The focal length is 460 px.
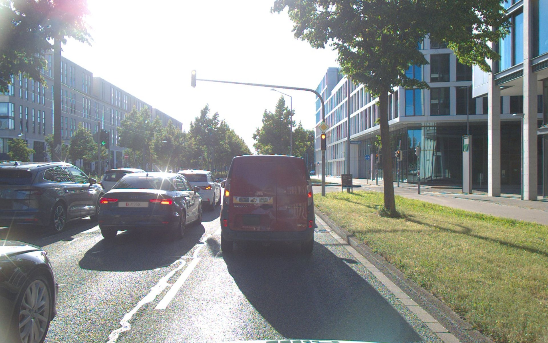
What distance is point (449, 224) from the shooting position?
12.3 metres

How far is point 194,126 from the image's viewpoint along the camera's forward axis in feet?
231

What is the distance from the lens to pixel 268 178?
26.9 ft

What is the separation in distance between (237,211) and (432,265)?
3.37m

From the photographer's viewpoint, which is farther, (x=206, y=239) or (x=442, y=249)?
(x=206, y=239)

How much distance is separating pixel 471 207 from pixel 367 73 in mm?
8896

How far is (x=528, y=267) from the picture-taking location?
688 centimetres

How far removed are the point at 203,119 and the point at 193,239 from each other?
199 feet

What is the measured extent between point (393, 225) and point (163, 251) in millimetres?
5942

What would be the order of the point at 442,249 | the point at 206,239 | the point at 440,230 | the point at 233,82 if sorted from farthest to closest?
the point at 233,82 > the point at 440,230 > the point at 206,239 > the point at 442,249

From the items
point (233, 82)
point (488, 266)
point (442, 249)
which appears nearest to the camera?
point (488, 266)

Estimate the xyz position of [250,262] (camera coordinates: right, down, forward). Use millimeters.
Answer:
(-480, 1501, 7777)

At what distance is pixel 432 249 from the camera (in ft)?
27.2

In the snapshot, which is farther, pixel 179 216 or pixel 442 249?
pixel 179 216

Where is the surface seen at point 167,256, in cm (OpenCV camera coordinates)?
(-194, 146, 807)

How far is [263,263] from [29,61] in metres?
12.6

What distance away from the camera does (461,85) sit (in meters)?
49.1

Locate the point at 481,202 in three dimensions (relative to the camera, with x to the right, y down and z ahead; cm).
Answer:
(1056, 167, 2395)

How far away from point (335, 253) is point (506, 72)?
24.5 m

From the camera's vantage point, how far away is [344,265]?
24.6ft

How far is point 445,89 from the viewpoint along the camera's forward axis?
162ft

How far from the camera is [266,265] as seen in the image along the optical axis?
769 centimetres

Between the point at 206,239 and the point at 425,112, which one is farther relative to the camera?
the point at 425,112
